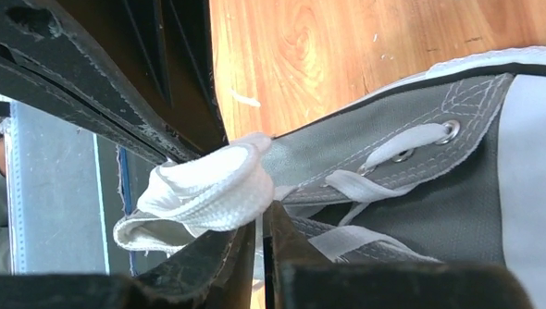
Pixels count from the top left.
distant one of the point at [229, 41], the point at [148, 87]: The point at [229, 41]
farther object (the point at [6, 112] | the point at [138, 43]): The point at [6, 112]
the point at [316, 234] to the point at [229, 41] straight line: 6.9 inches
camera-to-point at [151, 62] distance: 4.5 inches
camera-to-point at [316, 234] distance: 5.5 inches
